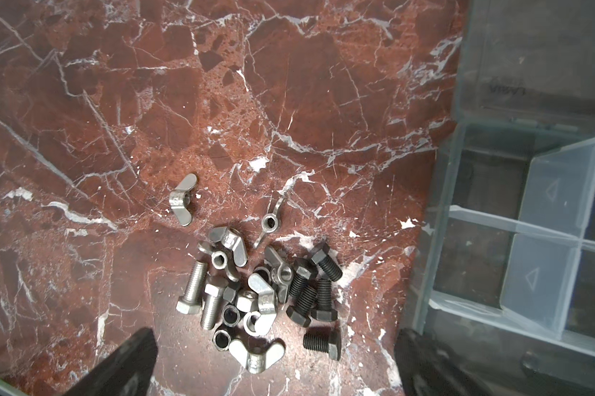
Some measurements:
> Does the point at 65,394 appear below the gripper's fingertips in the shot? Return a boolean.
true
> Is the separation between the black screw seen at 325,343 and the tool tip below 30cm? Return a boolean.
true
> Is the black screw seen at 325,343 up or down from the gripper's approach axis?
down
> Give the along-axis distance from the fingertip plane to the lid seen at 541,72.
170mm
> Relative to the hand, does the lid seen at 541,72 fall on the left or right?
right
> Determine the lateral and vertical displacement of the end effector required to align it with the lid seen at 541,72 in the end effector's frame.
right 228mm and up 87mm
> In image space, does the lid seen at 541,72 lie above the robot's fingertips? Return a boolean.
true
